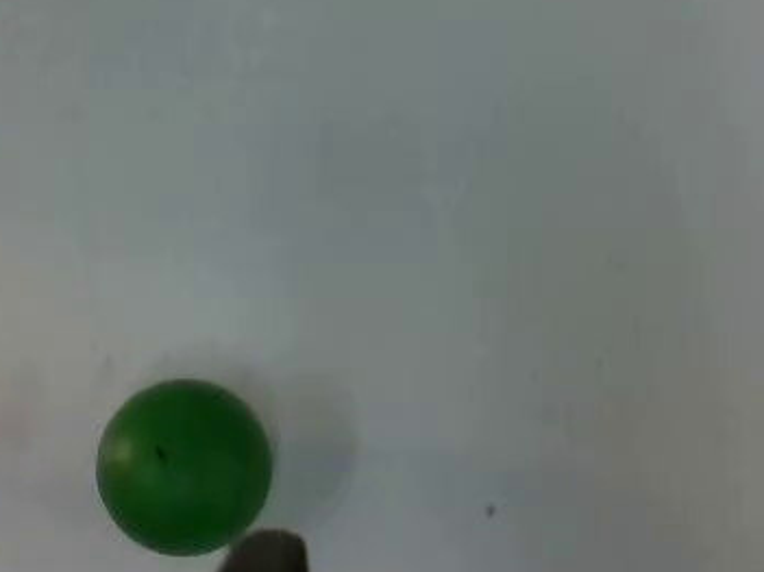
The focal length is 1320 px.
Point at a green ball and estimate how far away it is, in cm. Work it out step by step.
Position in the image: (186, 446)
Opposite edges: (96, 467), (270, 467)
Span in the image = 270 - 96 = 174 px
Physical span ≈ 4.3 cm
Distance = focal length · physical span / span in the image = 1320 · 4.3 / 174 = 32.6 cm
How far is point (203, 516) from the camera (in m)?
0.32
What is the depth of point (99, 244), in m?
0.38
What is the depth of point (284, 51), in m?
0.40
